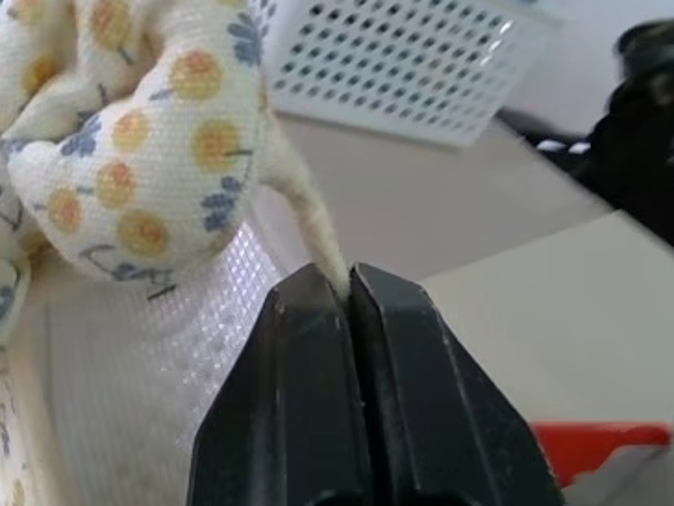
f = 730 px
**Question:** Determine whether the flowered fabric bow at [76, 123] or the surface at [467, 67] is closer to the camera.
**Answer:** It's the flowered fabric bow at [76, 123].

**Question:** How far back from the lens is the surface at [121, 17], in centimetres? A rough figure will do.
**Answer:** That's 7 cm.

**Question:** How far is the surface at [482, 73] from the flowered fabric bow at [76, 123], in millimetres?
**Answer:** It's about 533 mm.

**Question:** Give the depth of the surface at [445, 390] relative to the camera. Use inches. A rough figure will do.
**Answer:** It's 3 in away.

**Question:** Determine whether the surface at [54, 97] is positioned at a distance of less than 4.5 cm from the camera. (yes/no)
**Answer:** No

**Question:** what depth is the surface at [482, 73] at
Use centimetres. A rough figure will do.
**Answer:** Maybe 58 cm.

